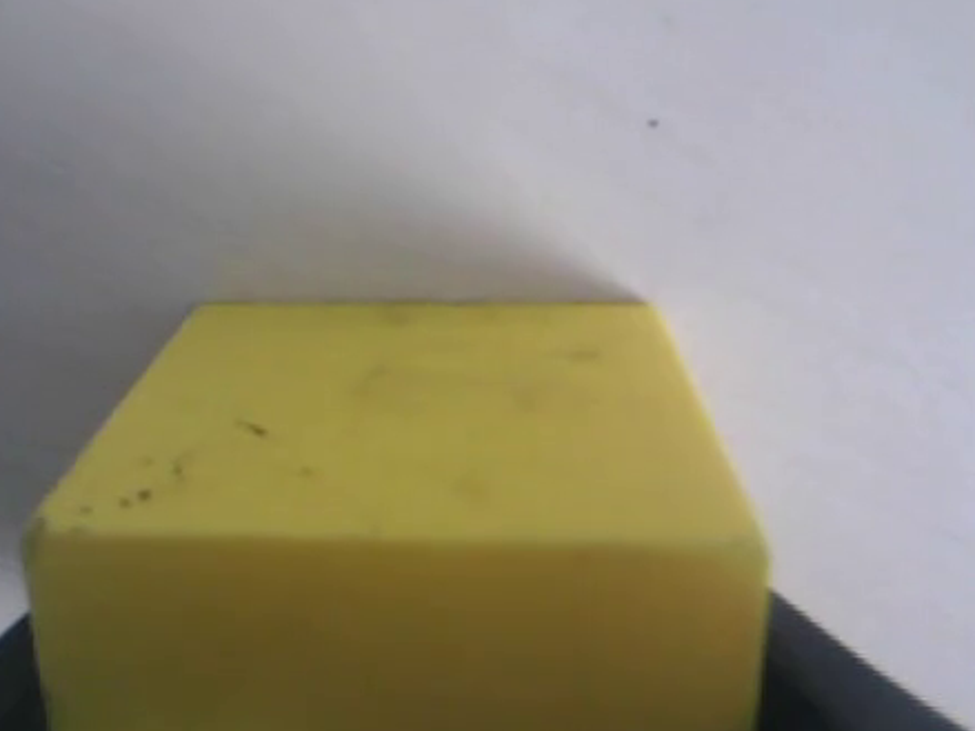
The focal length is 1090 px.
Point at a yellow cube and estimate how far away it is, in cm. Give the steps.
Position in the image: (398, 581)
Edges: (34, 614), (765, 614)
Span in pixels = 765 - 34 = 731 px
Actual span ~ 5.9 cm
Depth = focal length * actual span / span in pixels = 1090 * 5.9 / 731 = 8.8 cm
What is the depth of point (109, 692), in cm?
9.2
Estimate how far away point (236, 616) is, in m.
0.088
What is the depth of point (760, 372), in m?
0.143
